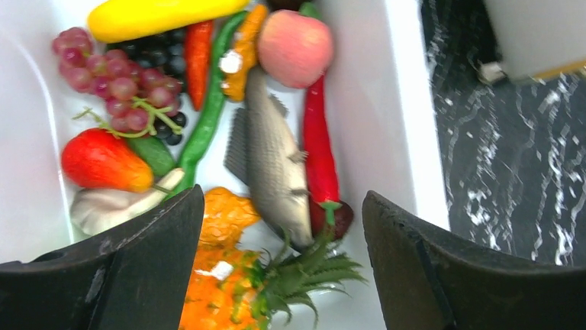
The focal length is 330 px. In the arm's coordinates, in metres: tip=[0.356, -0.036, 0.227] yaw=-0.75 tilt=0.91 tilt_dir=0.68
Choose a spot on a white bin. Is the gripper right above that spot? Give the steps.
White bin: at (27, 3)
Spot straight below the gripper: (253, 179)
Error right in the image ≈ -0.189 m
Error up in the image ≈ 0.148 m
Image right, in the arm's axes = (cos(yaw), sin(yaw)) = (cos(-0.75), sin(-0.75)) = (0.732, -0.682)
Image up, in the arm's axes = (-sin(yaw), cos(yaw)) = (0.682, 0.732)
Move = error right × image right + error up × image up = -0.189 × (0.732, -0.682) + 0.148 × (0.682, 0.732) = (-0.037, 0.237) m
Goal = tip + move = (0.356, -0.036) + (-0.037, 0.237) = (0.319, 0.201) m
Length of the move = √((-0.037)² + 0.237²) = 0.240 m
Lined up (within 0.02 m)? 0.240 ≥ 0.02, so no
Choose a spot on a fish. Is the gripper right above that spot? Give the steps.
Fish: at (265, 156)
Spot straight below the gripper: (253, 179)
Error right in the image ≈ 0.011 m
Error up in the image ≈ 0.022 m
Image right, in the arm's axes = (cos(yaw), sin(yaw)) = (cos(-0.75), sin(-0.75)) = (0.732, -0.682)
Image up, in the arm's axes = (-sin(yaw), cos(yaw)) = (0.682, 0.732)
Move = error right × image right + error up × image up = 0.011 × (0.732, -0.682) + 0.022 × (0.682, 0.732) = (0.023, 0.009) m
Goal = tip + move = (0.356, -0.036) + (0.023, 0.009) = (0.379, -0.027) m
Length of the move = √(0.023² + 0.009²) = 0.025 m
Lined up (within 0.02 m)? 0.025 ≥ 0.02, so no
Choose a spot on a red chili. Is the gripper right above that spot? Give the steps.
Red chili: at (319, 163)
Spot straight below the gripper: (253, 179)
Error right in the image ≈ 0.064 m
Error up in the image ≈ 0.015 m
Image right, in the arm's axes = (cos(yaw), sin(yaw)) = (cos(-0.75), sin(-0.75)) = (0.732, -0.682)
Image up, in the arm's axes = (-sin(yaw), cos(yaw)) = (0.682, 0.732)
Move = error right × image right + error up × image up = 0.064 × (0.732, -0.682) + 0.015 × (0.682, 0.732) = (0.057, -0.033) m
Goal = tip + move = (0.356, -0.036) + (0.057, -0.033) = (0.413, -0.069) m
Length of the move = √(0.057² + (-0.033)²) = 0.066 m
Lined up (within 0.02 m)? 0.066 ≥ 0.02, so no
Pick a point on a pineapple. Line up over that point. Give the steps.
Pineapple: at (231, 305)
Spot straight below the gripper: (253, 179)
Error right in the image ≈ -0.023 m
Error up in the image ≈ -0.098 m
Image right, in the arm's axes = (cos(yaw), sin(yaw)) = (cos(-0.75), sin(-0.75)) = (0.732, -0.682)
Image up, in the arm's axes = (-sin(yaw), cos(yaw)) = (0.682, 0.732)
Move = error right × image right + error up × image up = -0.023 × (0.732, -0.682) + (-0.098) × (0.682, 0.732) = (-0.084, -0.056) m
Goal = tip + move = (0.356, -0.036) + (-0.084, -0.056) = (0.272, -0.092) m
Length of the move = √((-0.084)² + (-0.056)²) = 0.101 m
Lined up to begin with (within 0.02 m)? 0.101 ≥ 0.02, so no
